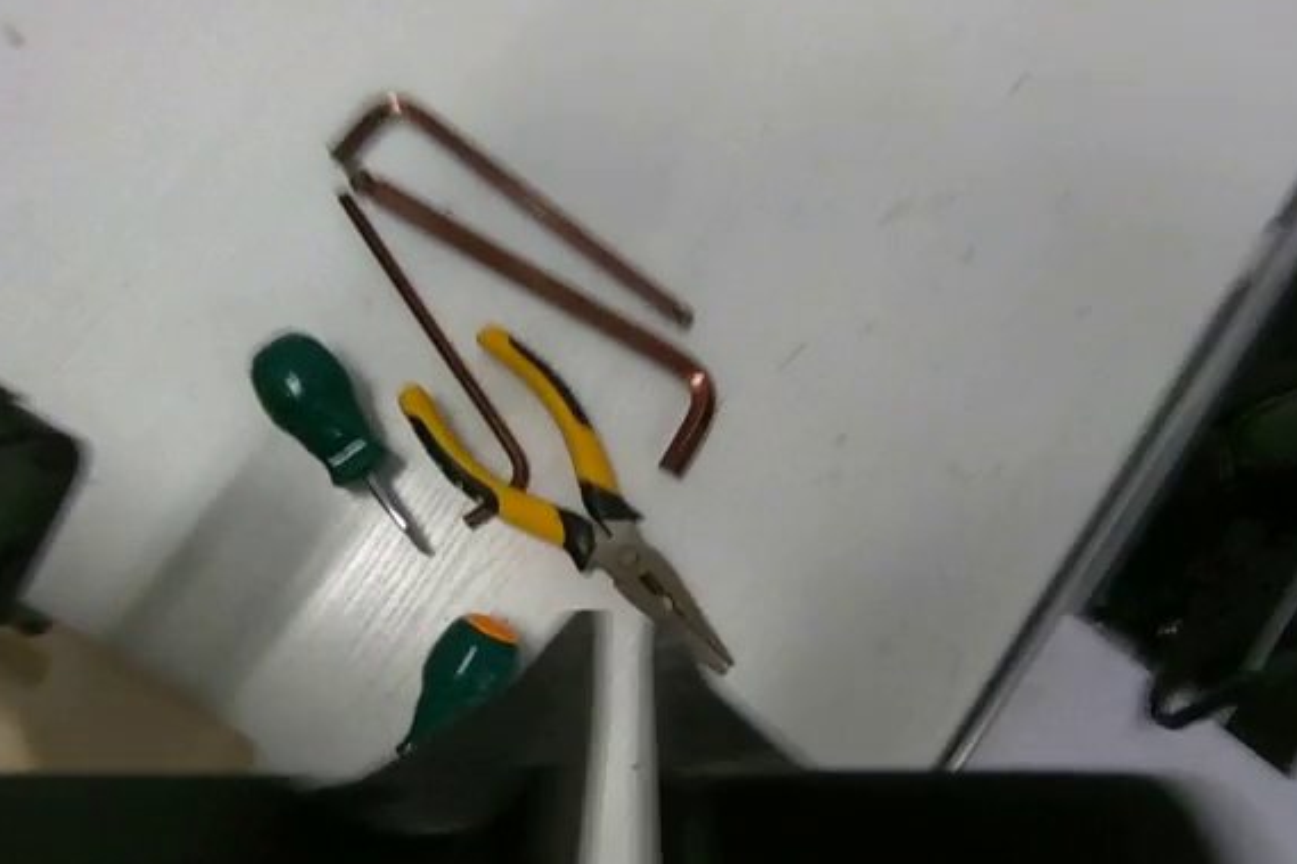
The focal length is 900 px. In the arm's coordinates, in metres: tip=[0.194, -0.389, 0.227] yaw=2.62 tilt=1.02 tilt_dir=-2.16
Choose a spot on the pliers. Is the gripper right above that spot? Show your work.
Pliers: pixel (589, 525)
Where the gripper would land: (585, 643)
Offset right in the image ≈ 0.000 m
Offset up in the image ≈ 0.046 m
Image right, in the arm's axes = (cos(yaw), sin(yaw)) = (cos(2.62), sin(2.62)) = (-0.867, 0.498)
Image up, in the arm's axes = (-sin(yaw), cos(yaw)) = (-0.498, -0.867)
Move = offset right × image right + offset up × image up = 0.000 × (-0.867, 0.498) + 0.046 × (-0.498, -0.867) = (-0.023, -0.040) m
New position = tip + move = (0.194, -0.389) + (-0.023, -0.040) = (0.171, -0.429) m
Distance to move = √((-0.023)² + (-0.040)²) = 0.046 m
Lined up (within 0.02 m)? 0.046 ≥ 0.02, so no
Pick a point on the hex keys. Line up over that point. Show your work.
Hex keys: pixel (541, 288)
Where the gripper would land: (585, 643)
Offset right in the image ≈ -0.021 m
Offset up in the image ≈ 0.143 m
Image right, in the arm's axes = (cos(yaw), sin(yaw)) = (cos(2.62), sin(2.62)) = (-0.867, 0.498)
Image up, in the arm's axes = (-sin(yaw), cos(yaw)) = (-0.498, -0.867)
Move = offset right × image right + offset up × image up = -0.021 × (-0.867, 0.498) + 0.143 × (-0.498, -0.867) = (-0.053, -0.134) m
New position = tip + move = (0.194, -0.389) + (-0.053, -0.134) = (0.141, -0.523) m
Distance to move = √((-0.053)² + (-0.134)²) = 0.144 m
Lined up before the move (within 0.02 m)? 0.144 ≥ 0.02, so no
